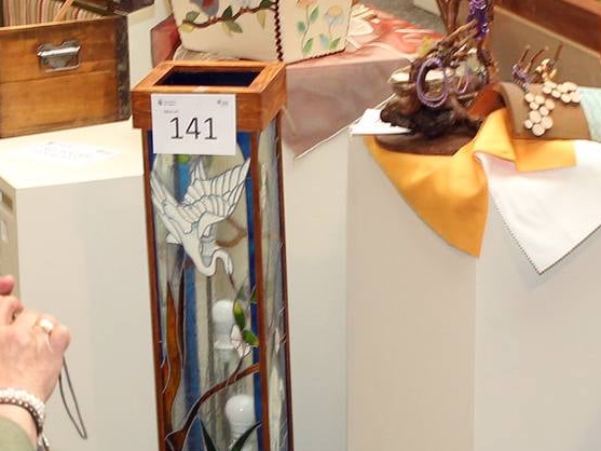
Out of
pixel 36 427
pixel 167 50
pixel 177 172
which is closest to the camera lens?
pixel 36 427

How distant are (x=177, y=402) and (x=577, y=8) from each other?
3.41 feet

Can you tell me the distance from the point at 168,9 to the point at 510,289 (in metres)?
1.69

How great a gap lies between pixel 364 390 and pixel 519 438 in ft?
1.21

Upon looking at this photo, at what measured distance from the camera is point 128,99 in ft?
12.4

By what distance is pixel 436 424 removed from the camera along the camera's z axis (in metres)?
2.67

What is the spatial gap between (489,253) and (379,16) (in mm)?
1380

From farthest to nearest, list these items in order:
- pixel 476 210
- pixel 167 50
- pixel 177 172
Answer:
pixel 167 50, pixel 177 172, pixel 476 210

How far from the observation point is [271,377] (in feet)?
10.4

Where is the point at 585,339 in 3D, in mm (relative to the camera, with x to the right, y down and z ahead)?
(415, 166, 2587)

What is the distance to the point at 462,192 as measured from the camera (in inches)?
98.5

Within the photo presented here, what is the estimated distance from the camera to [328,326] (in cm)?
357

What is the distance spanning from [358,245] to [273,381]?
44cm

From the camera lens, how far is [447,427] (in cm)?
264

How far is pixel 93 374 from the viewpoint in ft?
11.3

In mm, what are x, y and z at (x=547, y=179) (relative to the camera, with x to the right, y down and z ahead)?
(345, -64, 2489)

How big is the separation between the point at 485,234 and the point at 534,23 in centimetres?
41

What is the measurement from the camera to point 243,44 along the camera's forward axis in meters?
3.44

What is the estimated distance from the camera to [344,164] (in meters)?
3.50

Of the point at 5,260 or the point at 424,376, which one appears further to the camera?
the point at 5,260

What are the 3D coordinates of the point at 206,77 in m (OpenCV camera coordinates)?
(-0.17, -0.26, 3.14)

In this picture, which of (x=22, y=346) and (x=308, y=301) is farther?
(x=308, y=301)

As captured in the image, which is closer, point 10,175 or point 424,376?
point 424,376
